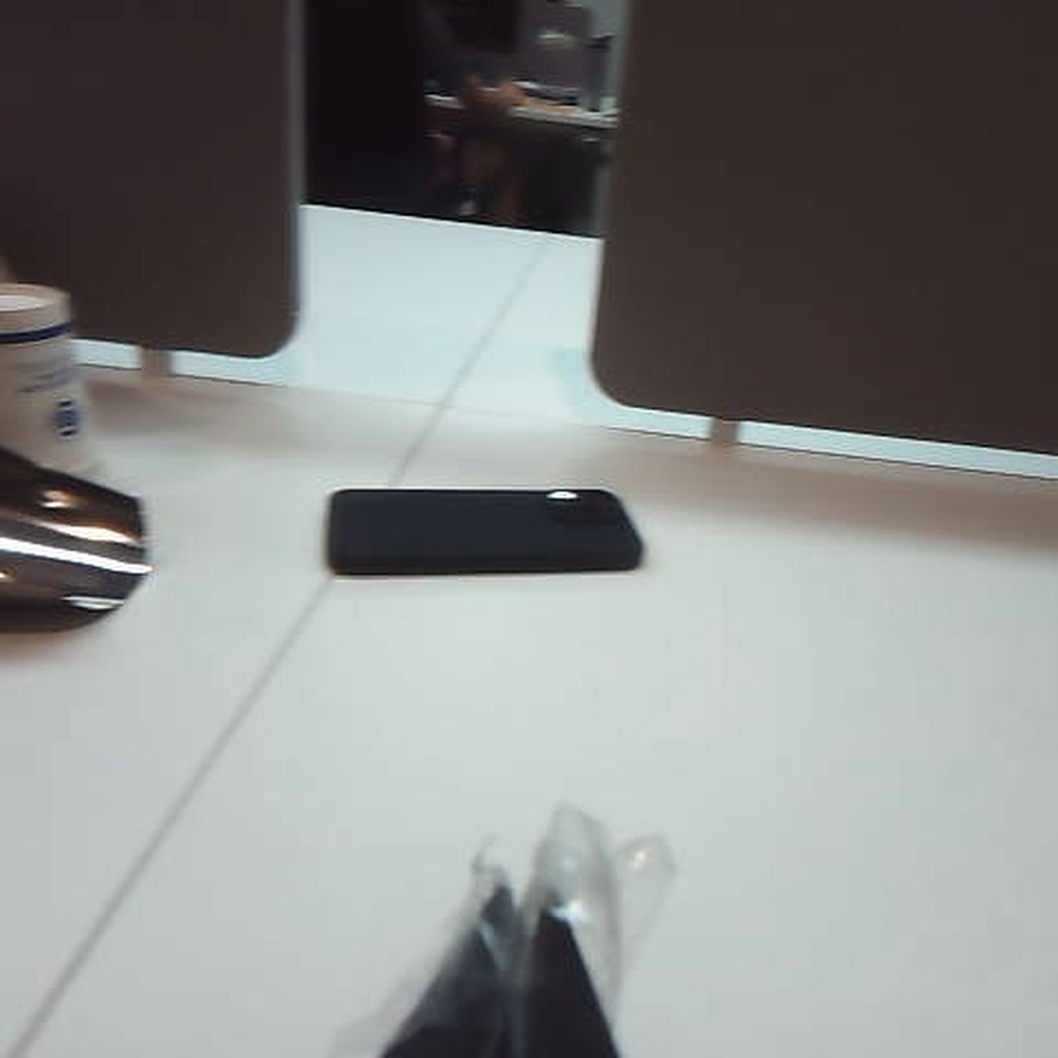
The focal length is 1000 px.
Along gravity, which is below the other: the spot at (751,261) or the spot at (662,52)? the spot at (751,261)
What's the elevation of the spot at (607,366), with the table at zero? 5 cm
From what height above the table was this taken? 25 cm
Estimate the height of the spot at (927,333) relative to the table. 9 cm
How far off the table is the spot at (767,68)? 24 cm
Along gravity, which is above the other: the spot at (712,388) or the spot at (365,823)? the spot at (712,388)
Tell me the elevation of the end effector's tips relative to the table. 17 cm
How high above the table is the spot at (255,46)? 22 cm
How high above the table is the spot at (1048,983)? 0 cm
